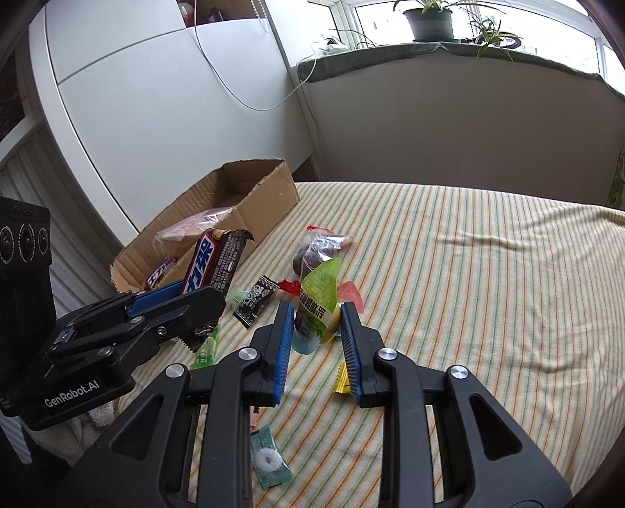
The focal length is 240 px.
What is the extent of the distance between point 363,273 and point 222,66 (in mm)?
566

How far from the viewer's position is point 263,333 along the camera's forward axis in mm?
93

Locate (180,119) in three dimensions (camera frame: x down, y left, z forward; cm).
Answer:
(-25.7, 26.9, 38.3)

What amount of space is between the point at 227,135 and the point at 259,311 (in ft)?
1.49

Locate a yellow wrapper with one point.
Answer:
(342, 379)

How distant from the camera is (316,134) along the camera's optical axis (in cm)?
75.4

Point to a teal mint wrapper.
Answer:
(269, 463)

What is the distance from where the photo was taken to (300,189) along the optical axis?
352 mm

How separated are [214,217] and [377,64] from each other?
0.58 m

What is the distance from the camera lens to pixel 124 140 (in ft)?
0.96

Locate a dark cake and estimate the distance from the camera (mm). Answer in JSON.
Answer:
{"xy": [320, 249], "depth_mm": 216}

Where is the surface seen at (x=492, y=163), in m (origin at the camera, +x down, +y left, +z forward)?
(-0.236, -0.506, 0.511)

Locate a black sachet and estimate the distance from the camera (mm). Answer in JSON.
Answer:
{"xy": [255, 298], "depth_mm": 216}

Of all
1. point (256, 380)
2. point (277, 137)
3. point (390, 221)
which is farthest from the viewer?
point (277, 137)

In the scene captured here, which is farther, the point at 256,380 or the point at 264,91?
the point at 264,91

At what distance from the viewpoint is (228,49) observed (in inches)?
16.39

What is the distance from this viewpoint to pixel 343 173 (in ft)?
2.69

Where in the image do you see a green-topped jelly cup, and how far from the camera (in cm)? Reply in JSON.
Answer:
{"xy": [316, 301], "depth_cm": 11.1}

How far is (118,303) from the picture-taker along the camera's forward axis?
0.382 feet

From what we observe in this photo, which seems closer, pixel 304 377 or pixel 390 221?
pixel 304 377

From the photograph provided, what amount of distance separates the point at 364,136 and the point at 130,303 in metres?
0.73

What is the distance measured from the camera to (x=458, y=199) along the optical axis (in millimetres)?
240
